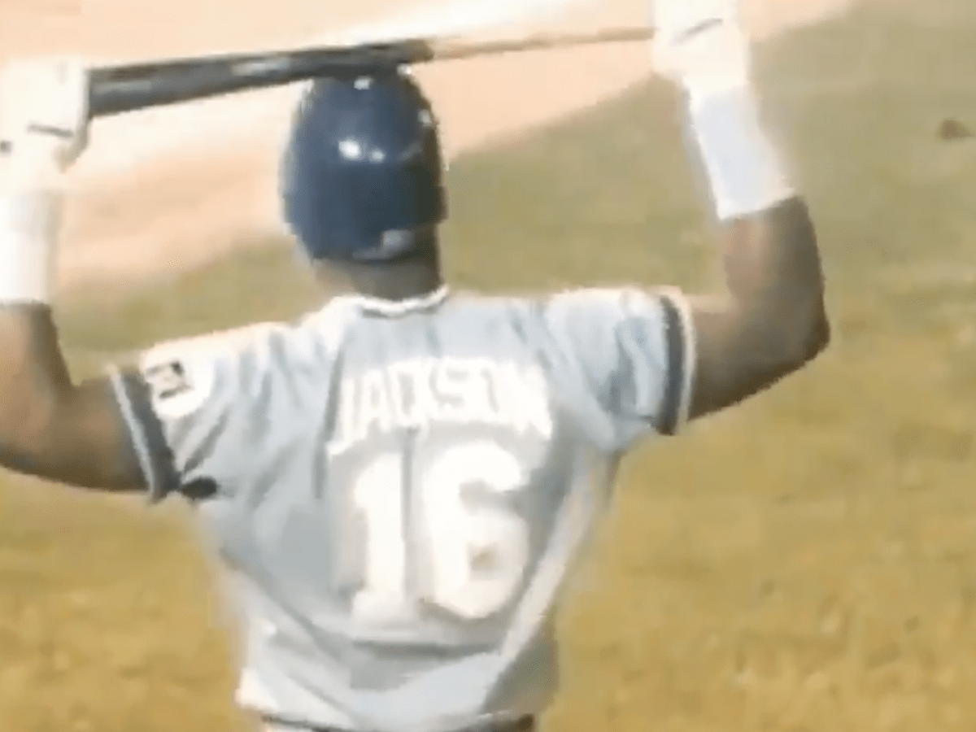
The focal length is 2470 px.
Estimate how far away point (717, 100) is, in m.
3.191
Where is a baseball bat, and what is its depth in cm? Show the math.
Location: (299, 67)
Endpoints: (93, 89), (651, 31)
Apparent size = sqrt((651 - 93)**2 + (89 - 31)**2) = 561 px
Actual size ~ 72.5 cm
Distance from the camera = focal length * actual size / apparent size = 2470 * 72.5 / 561 = 319.2 cm
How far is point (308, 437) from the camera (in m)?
3.117
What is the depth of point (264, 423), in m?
3.104
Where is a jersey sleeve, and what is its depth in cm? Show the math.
Location: (191, 409)
Endpoints: (150, 498), (226, 333)
Apparent size = sqrt((226 - 150)**2 + (498 - 333)**2) = 182 px
Actual size ~ 22.8 cm
Distance from the camera = focal length * actual size / apparent size = 2470 * 22.8 / 182 = 309.4 cm
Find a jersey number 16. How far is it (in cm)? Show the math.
Location: (440, 535)
Endpoints: (352, 611), (520, 464)
Apparent size = sqrt((520 - 352)**2 + (611 - 464)**2) = 223 px
Actual size ~ 28.7 cm
Distance from the camera = focal length * actual size / apparent size = 2470 * 28.7 / 223 = 317.9 cm
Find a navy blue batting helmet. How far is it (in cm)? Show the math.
Location: (363, 169)
Endpoints: (351, 260), (376, 71)
Apparent size = sqrt((376 - 351)**2 + (260 - 71)**2) = 191 px
Actual size ~ 24.4 cm
Distance from the camera = focal length * actual size / apparent size = 2470 * 24.4 / 191 = 315.5 cm
